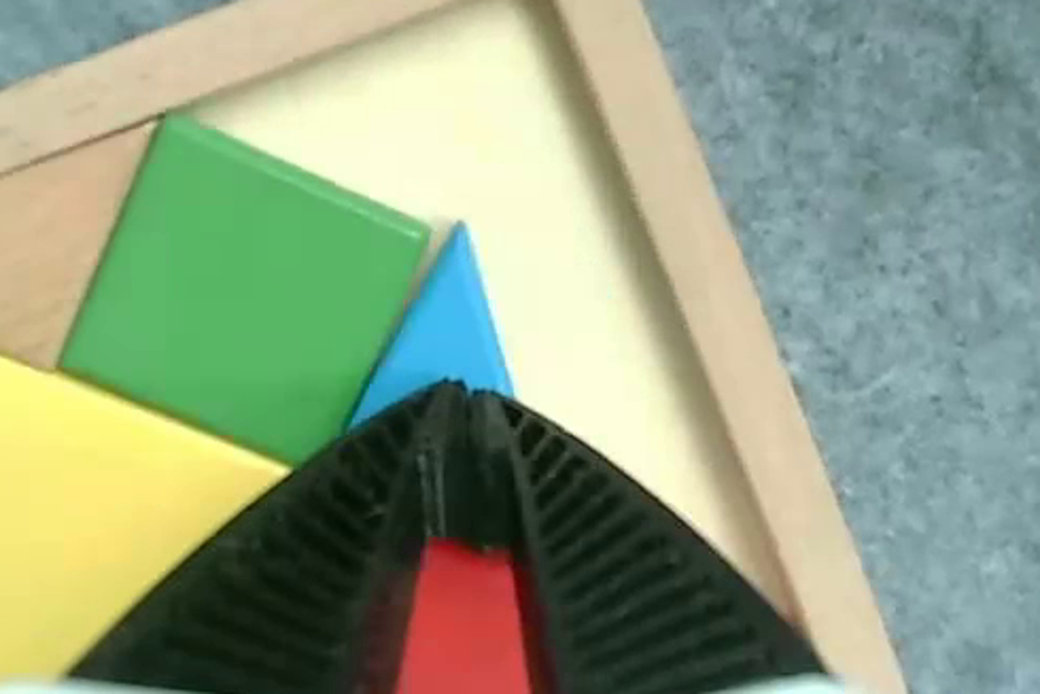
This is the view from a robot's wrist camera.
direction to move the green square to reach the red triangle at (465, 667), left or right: right
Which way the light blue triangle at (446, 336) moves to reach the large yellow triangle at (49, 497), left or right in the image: left.
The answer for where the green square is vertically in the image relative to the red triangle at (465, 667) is up.
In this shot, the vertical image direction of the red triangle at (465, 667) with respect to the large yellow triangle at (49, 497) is down.
